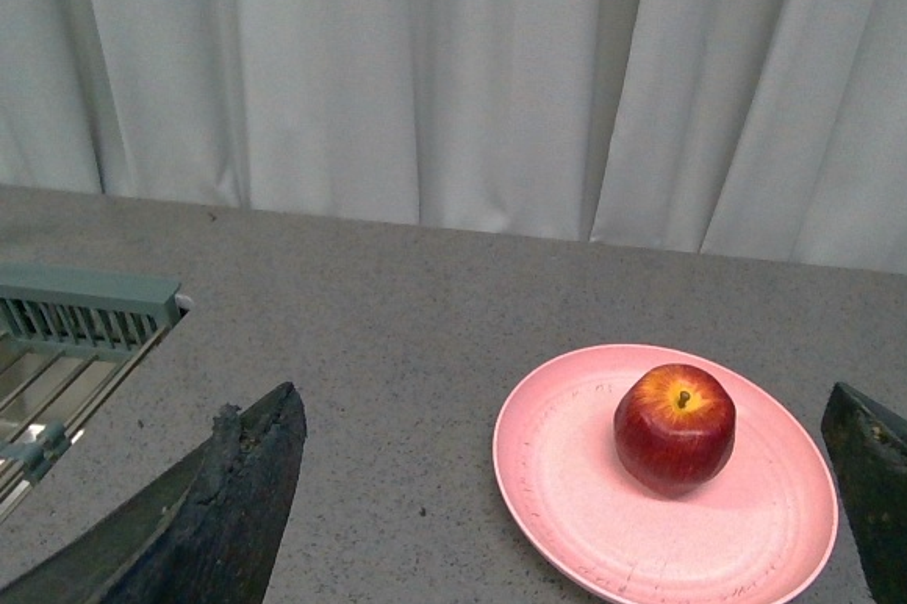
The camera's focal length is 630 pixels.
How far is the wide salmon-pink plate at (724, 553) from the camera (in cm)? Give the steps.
Physical size ≈ 22.2 cm
Edge pixels: (506, 403), (825, 563)
Size in pixels = sqrt((825 - 506)^2 + (563 - 403)^2) = 357 px
Depth = focal length * physical size / size in pixels = 630 * 22.2 / 357 = 39.2 cm
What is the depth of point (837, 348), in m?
0.585
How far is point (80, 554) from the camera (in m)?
0.064
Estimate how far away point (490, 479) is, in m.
0.433
